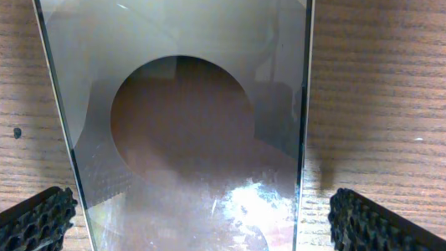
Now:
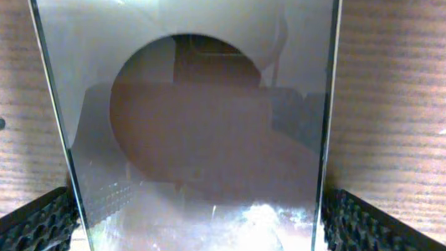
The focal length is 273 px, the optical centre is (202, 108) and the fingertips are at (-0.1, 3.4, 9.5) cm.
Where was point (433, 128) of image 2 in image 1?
[407, 135]
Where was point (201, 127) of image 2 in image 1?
[198, 135]
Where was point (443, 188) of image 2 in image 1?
[418, 189]
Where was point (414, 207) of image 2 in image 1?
[393, 207]
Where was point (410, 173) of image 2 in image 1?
[388, 176]
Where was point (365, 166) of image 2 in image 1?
[347, 169]
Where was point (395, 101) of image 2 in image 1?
[372, 112]
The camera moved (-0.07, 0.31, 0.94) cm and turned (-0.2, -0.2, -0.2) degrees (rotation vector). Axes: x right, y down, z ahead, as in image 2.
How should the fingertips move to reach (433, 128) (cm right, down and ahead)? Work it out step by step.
In image 1: (407, 135)
Lens distortion: small
With the camera's turn undone = (407, 135) rotated by (0.2, 0.2, 0.2) degrees = (408, 135)
Shift in x = 408 - 433 = -25 px
Pixels from centre = 408 - 202 = 206 px
Depth = (focal length * move right - pixels from centre * move ahead) / shift = (273 * (-0.07) - 206 * 0.94) / (-25) = (-19.11 - 193.64) / (-25) = -212.75 / (-25) = 8.5 cm
Right of the camera = (x - centre x) * depth / focal length = (433 - 202) * 8.5 / 273 = 7.2 cm
Down from the camera = (y - centre y) * depth / focal length = (128 - 108) * 8.5 / 273 = 0.6 cm
From the fingertips = (right, down, depth) - fingertips = (7.2, 0.6, 8.5) - (-0.1, 3.4, 9.5) = (7.3, -2.8, -1.0) cm
Would closing now pinch that exact spot? no
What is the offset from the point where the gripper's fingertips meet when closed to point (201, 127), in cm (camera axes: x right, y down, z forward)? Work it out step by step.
In image 1: (198, 135)
Lens distortion: small
With the camera's turn undone = (198, 135) rotated by (0.2, 0.2, 0.2) degrees = (199, 134)
Shift in y = 134 - 127 = 7 px, too small to triangulate
Depth: about 8.3 cm
Right of the camera = (x - centre x) * depth / focal length = (201 - 202) * 8.3 / 273 = 0.0 cm
Down from the camera = (y - centre y) * depth / focal length = (127 - 108) * 8.3 / 273 = 0.6 cm
From the fingertips = (right, down, depth) - fingertips = (0.0, 0.6, 8.3) - (-0.1, 3.4, 9.5) = (0.1, -2.8, -1.2) cm
Would closing now pinch that exact spot? no
